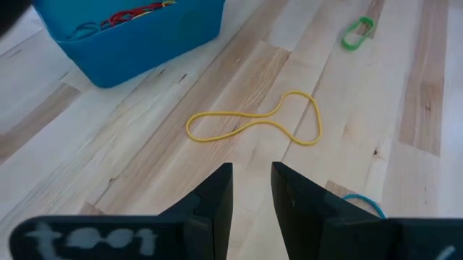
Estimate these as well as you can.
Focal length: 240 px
What's the camera depth reading for the teal bin at (123,50)?
About 9.0 in
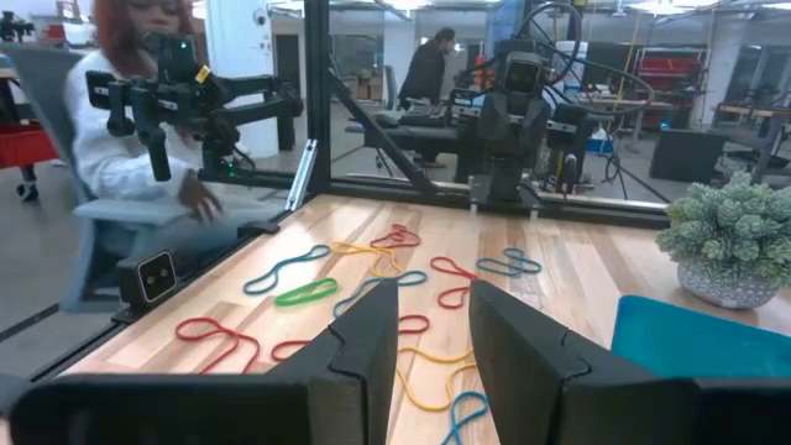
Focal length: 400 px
What's the camera depth reading for the teal bin at (676,340)?
About 13.9 in
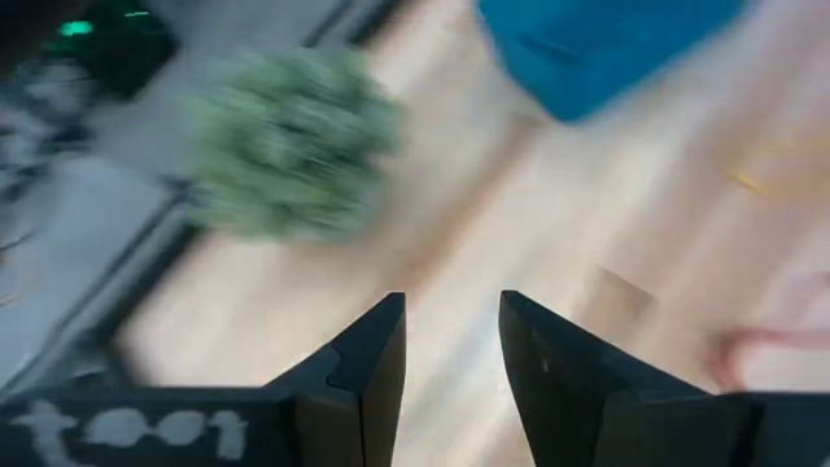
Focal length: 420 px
What's the camera depth reading for the spiky green plant at (295,118)?
About 9.4 in
